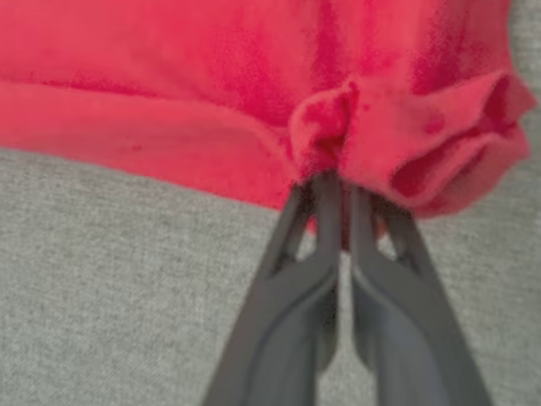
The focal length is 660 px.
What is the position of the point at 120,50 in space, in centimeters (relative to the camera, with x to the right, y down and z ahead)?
(-4.3, -4.4, 19.1)

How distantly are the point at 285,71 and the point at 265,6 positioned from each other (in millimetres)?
19

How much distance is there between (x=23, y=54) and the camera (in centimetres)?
20.9

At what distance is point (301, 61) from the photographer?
0.527ft

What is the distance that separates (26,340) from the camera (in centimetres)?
21.5

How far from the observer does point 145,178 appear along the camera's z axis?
0.192 m

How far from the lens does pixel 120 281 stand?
19.6 centimetres

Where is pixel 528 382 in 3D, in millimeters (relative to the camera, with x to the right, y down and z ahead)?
(56, 39, 141)

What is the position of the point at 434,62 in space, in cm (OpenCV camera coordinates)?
(3.5, -3.0, 13.8)

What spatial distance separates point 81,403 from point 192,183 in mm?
76

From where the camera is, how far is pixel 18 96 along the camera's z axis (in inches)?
8.06

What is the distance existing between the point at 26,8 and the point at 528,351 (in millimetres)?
176

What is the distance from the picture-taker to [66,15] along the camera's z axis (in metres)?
0.201

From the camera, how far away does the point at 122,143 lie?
189 millimetres

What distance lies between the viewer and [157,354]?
7.47 inches
